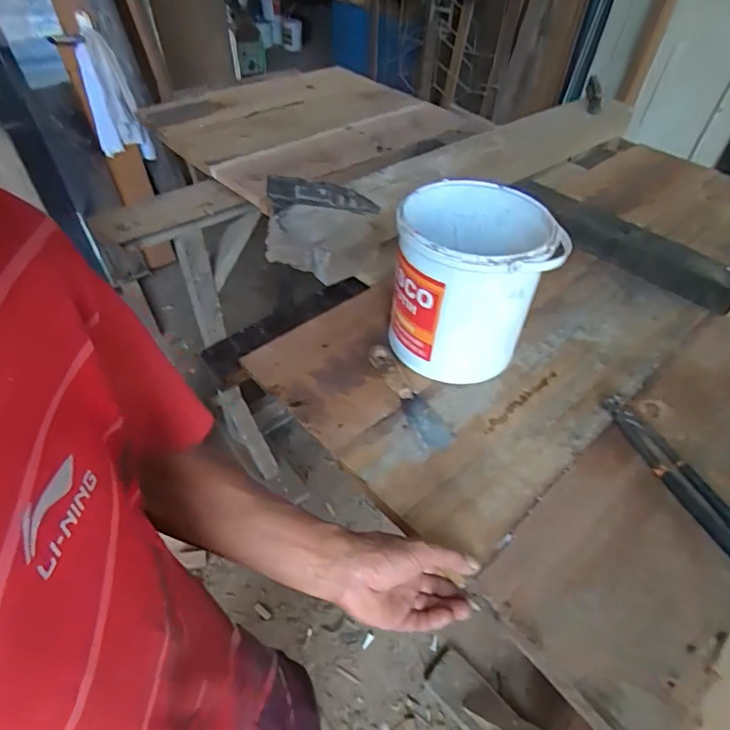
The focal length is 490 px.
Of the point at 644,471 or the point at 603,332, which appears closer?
the point at 644,471

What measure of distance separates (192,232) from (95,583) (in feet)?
3.278

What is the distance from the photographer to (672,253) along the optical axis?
79.4 cm

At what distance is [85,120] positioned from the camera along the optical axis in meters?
1.900

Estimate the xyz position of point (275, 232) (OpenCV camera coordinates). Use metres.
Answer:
(-0.133, -0.197, 0.731)

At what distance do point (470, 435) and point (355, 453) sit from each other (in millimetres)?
140

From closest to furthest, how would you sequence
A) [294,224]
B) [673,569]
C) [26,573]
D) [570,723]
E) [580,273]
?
[26,573] < [673,569] < [294,224] < [580,273] < [570,723]

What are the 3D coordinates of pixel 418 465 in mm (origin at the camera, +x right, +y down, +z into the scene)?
(60, 112, 545)

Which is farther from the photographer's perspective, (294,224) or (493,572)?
(294,224)

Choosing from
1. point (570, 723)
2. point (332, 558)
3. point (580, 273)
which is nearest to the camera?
point (332, 558)

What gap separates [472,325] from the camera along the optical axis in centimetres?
59.4

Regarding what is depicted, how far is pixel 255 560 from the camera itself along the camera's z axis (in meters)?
0.430

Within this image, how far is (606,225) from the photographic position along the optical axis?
85.2 centimetres

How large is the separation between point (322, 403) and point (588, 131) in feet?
2.799

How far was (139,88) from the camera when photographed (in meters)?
2.064

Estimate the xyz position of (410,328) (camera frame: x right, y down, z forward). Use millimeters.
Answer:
(57, -45, 614)

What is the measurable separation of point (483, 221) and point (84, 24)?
1822 mm

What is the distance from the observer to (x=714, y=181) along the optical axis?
42.14 inches

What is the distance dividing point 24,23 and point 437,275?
2.116m

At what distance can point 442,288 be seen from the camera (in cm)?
54.9

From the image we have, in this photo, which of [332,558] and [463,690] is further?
[463,690]

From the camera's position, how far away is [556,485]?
0.540 m

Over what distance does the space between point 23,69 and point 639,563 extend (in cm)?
250.3
